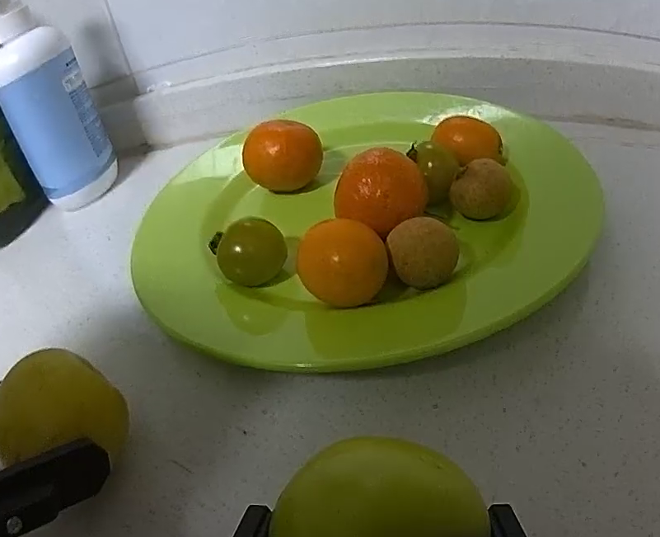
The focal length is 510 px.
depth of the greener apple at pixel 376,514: 85 millimeters
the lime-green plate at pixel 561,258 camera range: 175 millimeters
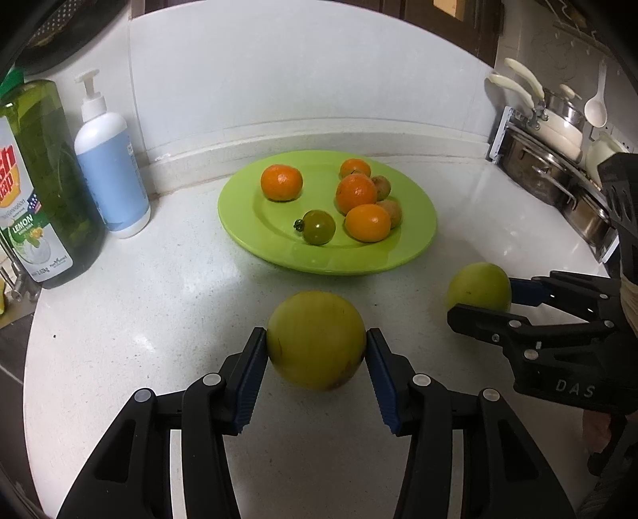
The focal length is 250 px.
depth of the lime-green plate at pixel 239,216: 205 millimeters
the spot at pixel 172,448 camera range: 93 millimeters
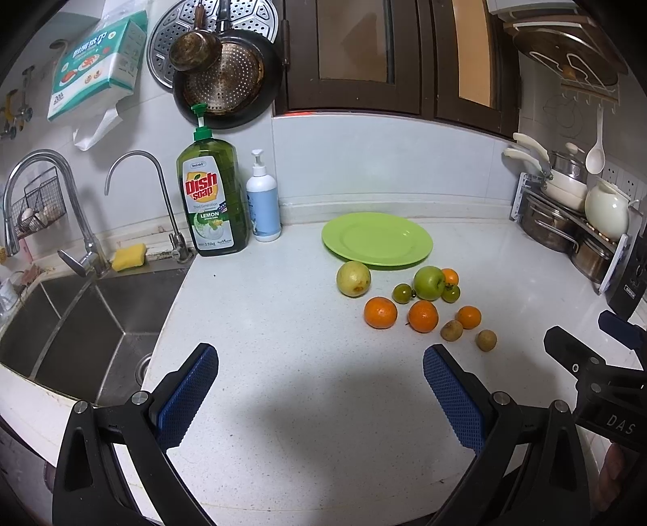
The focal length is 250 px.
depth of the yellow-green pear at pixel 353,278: 331 millimeters
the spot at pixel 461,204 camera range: 582 millimeters
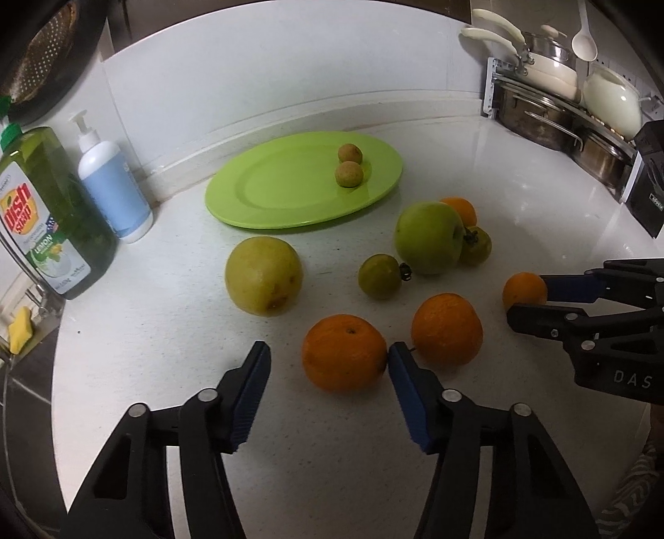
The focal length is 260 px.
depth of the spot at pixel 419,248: 146 millimeters
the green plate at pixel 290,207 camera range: 231 millimeters
